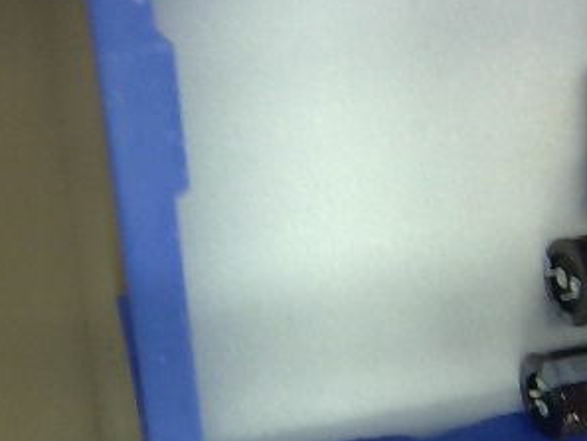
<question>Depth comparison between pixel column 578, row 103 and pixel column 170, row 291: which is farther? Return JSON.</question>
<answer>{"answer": "pixel column 578, row 103"}</answer>
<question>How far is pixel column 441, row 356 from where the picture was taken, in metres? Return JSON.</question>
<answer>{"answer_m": 0.335}</answer>
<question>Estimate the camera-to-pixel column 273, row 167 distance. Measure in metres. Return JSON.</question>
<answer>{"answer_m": 0.299}</answer>
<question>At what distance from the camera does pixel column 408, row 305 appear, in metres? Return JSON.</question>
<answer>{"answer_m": 0.324}</answer>
